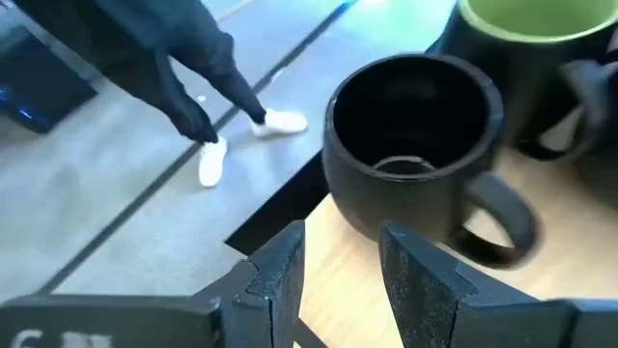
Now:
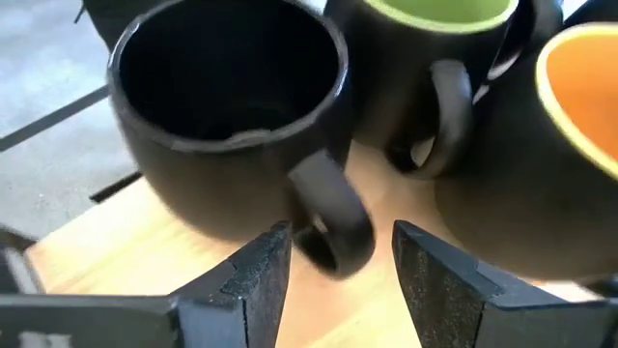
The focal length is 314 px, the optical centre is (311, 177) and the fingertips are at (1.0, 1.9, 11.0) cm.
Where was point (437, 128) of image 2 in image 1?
[577, 116]
